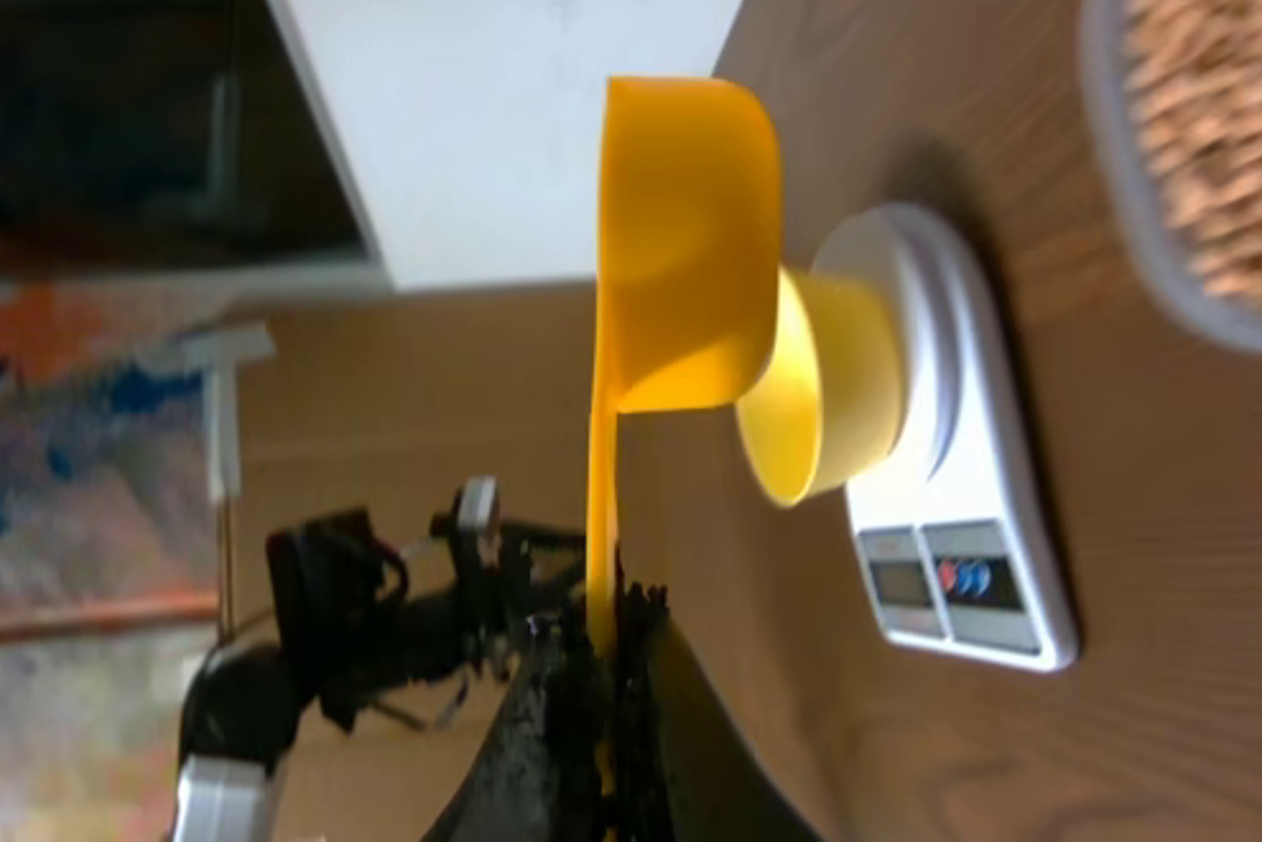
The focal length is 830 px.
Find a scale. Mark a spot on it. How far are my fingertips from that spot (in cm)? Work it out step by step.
Where the fingertips would meet: at (582, 682), depth: about 9.5 cm
Scale: at (952, 539), depth: about 37.8 cm
Ahead = object depth - fingertip depth = 37.8 - 9.5 = 28.3 cm
Right of the fingertips: about 16.9 cm
Down from the fingertips: about 3.9 cm
Distance = sqrt(ahead^2 + right^2 + down^2) = sqrt(28.3^2 + 16.9^2 + 3.9^2) = 33.2 cm
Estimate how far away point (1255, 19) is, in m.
0.176
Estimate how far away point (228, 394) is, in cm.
117.7
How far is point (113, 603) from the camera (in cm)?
110.2
